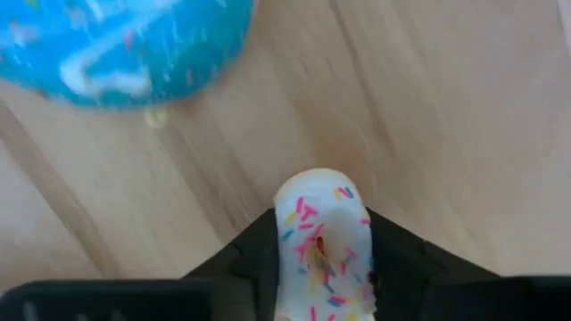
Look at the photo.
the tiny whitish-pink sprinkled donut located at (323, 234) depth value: 8 centimetres
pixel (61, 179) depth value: 10 centimetres
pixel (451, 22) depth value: 9 centimetres
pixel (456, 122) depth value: 10 centimetres
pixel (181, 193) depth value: 10 centimetres
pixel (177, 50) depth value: 7 centimetres
